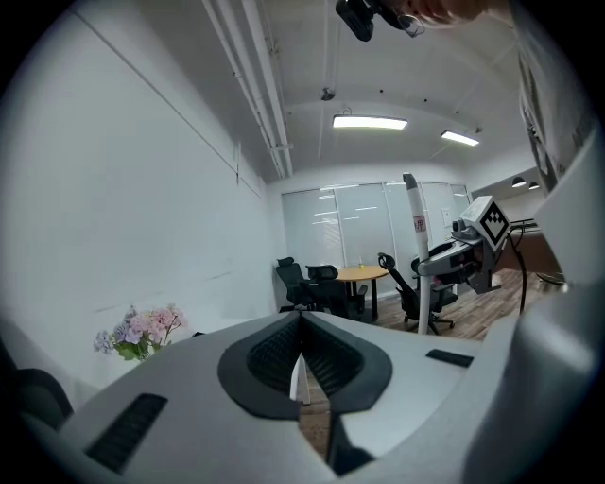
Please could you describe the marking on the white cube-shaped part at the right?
It has a black and white square pattern, like a printed visual marker.
Please report the distance between the lens and the point near <421, 233>. (in meters)
approximately 0.21m
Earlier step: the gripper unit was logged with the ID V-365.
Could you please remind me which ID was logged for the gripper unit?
The gripper unit was logged with the ID V-365.
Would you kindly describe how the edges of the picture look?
The corners are dark and the view is curved, as with a fisheye lens.
The point near <421, 233> to pixel <281, 184>, how far? (in meters)
approximately 2.62m
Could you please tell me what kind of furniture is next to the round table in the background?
Black office chairs
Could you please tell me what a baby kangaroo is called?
A joey
